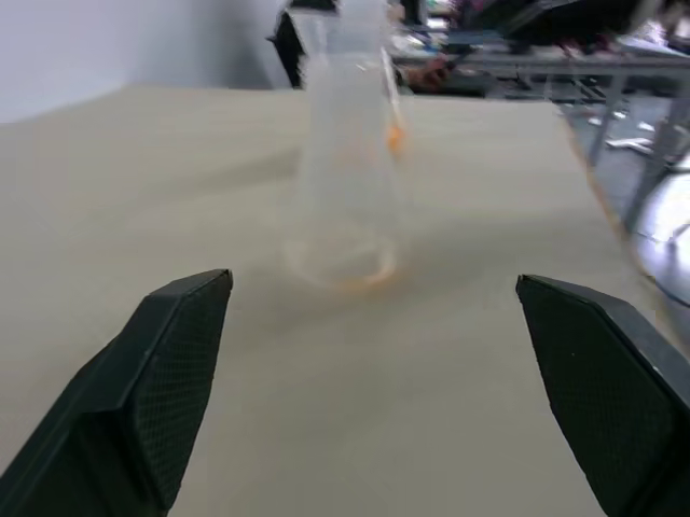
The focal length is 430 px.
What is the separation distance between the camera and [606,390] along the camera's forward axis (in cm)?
6.9

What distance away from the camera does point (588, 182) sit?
0.417 m

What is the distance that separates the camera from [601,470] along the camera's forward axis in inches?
2.77

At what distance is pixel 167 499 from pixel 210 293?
0.123ft

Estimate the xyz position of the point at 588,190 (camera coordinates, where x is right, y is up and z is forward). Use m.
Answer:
(0.233, 0.066, 0.403)

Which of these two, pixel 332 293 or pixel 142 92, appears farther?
pixel 142 92

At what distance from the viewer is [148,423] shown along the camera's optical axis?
61 millimetres

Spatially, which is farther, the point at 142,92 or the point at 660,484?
the point at 142,92

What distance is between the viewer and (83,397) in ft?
0.187

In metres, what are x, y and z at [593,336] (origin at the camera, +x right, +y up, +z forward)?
(0.043, -0.013, 0.072)

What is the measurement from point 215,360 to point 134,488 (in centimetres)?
3.0

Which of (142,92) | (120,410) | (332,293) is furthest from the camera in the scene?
(142,92)

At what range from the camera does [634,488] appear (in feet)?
0.207

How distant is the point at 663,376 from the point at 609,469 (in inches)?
0.77

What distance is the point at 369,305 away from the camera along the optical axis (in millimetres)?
257

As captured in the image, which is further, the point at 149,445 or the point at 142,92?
the point at 142,92

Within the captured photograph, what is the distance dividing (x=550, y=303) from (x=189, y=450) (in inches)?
2.94

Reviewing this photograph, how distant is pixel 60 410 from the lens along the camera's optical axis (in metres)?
0.056

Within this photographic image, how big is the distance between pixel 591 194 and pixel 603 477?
15.33 inches

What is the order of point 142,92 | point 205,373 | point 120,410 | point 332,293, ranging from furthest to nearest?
point 142,92 > point 332,293 > point 205,373 > point 120,410

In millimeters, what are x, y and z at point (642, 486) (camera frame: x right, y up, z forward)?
(44, -34, 62)

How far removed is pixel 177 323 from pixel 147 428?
0.017m

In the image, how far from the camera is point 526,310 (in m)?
0.099
